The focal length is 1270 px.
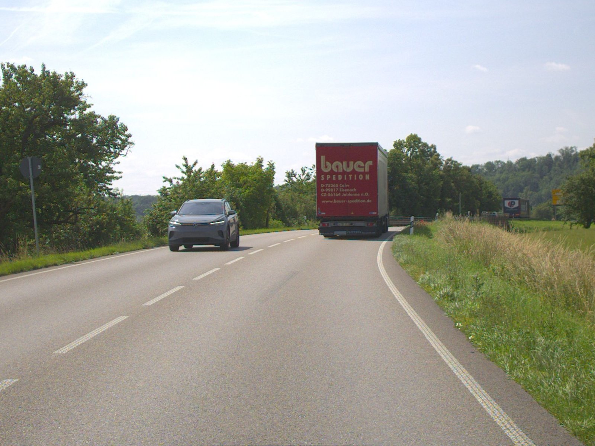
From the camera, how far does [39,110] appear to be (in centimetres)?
4582

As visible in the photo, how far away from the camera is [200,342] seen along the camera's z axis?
13.5m

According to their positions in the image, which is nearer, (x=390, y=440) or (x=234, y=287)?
(x=390, y=440)

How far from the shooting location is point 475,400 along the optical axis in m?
9.70

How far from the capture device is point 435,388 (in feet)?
33.8

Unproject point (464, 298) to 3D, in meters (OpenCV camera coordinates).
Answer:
(2.52, 1.13, 19.25)

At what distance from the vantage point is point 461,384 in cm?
1061

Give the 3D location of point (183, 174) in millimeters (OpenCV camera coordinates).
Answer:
(-6615, -2786, 73901)

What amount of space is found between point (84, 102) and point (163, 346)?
3485 centimetres

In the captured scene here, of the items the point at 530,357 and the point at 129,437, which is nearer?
the point at 129,437

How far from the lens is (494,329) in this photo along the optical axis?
13898mm

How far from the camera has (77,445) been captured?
25.7 ft

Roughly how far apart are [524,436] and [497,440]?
0.24m

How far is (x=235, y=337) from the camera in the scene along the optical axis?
14009 millimetres

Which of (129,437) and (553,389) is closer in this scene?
(129,437)

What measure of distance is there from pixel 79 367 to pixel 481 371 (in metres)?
3.60

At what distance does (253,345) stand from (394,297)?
684 cm

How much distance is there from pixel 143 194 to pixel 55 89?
20.3 meters

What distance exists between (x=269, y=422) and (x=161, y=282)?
14741 mm

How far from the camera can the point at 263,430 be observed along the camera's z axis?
27.3 ft

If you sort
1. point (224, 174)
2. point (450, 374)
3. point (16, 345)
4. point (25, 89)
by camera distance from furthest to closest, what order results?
1. point (224, 174)
2. point (25, 89)
3. point (16, 345)
4. point (450, 374)

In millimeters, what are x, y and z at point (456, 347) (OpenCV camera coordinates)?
(1657, 1288, 13297)

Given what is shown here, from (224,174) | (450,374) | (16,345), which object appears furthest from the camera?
(224,174)
